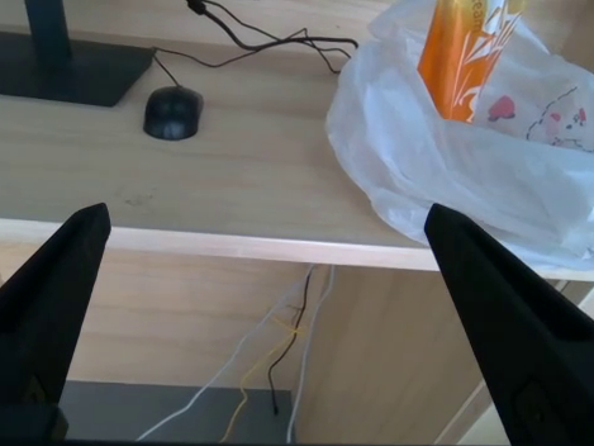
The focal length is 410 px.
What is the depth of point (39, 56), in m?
0.467
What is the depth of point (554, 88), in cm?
38.3
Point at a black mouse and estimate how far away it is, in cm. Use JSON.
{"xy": [174, 105], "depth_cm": 37.2}
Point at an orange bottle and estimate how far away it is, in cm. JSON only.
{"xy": [473, 20], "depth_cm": 31.7}
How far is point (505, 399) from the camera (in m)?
0.089
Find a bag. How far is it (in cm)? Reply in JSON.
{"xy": [537, 169], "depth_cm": 19.7}
